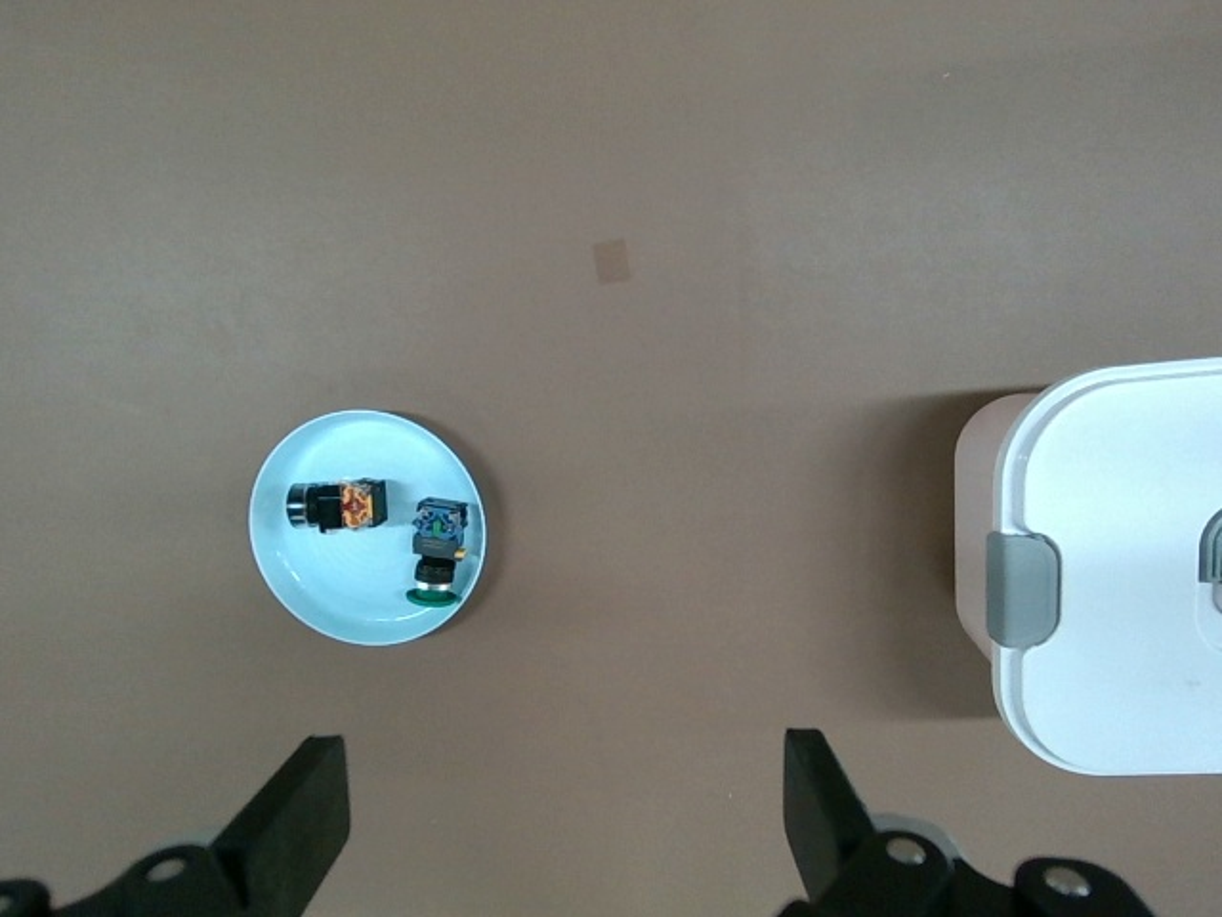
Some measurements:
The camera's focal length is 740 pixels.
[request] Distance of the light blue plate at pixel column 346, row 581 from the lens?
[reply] 0.587 m
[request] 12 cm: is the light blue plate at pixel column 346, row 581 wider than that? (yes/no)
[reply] yes
